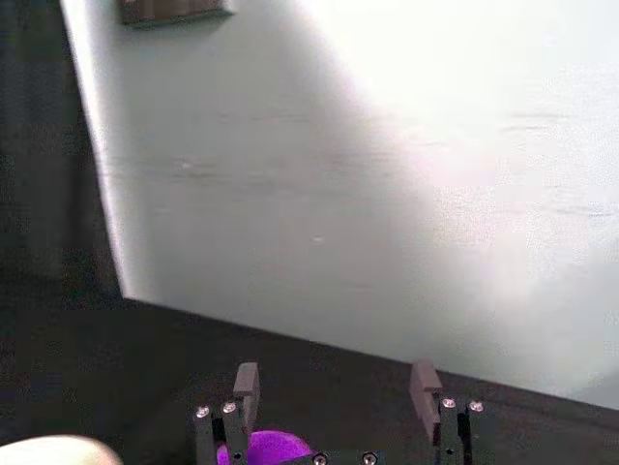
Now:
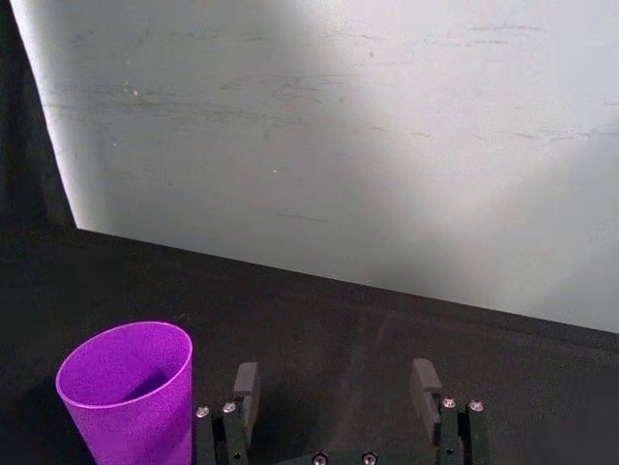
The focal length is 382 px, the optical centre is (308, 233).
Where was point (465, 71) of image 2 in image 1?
[505, 152]
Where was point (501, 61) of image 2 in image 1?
[539, 144]
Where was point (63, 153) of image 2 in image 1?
[115, 220]
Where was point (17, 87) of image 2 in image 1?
[82, 162]
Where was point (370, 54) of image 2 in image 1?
[413, 136]
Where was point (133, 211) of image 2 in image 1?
[177, 273]
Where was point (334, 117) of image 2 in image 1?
[377, 191]
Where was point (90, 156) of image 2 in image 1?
[139, 221]
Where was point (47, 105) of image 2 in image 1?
[104, 175]
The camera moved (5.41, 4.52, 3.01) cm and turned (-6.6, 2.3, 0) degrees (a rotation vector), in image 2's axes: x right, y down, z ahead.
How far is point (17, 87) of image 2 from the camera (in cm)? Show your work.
In image 1: (82, 162)
Lens distortion: small
Corrected for the turn = (82, 162) rotated by (6.6, -2.3, 0) degrees = (54, 113)
Shift in x = 54 - 17 = 37 px
Pixels from centre = 54 - 308 = -254 px
Depth = (focal length * move right - pixels from centre * move ahead) / shift = (382 * 5.41 - (-254) * 3.01) / 37 = (2066.62 - (-764.54)) / 37 = 2831.16 / 37 = 76.5 cm
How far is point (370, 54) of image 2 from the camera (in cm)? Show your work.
In image 1: (413, 136)
Lens distortion: small
Corrected for the turn = (413, 136) rotated by (6.6, -2.3, 0) degrees = (400, 89)
Shift in y = 89 - 54 = 35 px
Pixels from centre = 89 - 233 = -144 px
Depth = (focal length * move down - pixels from centre * move ahead) / shift = (382 * 4.52 - (-144) * 3.01) / 35 = (1726.64 - (-433.44)) / 35 = 2160.08 / 35 = 61.7 cm
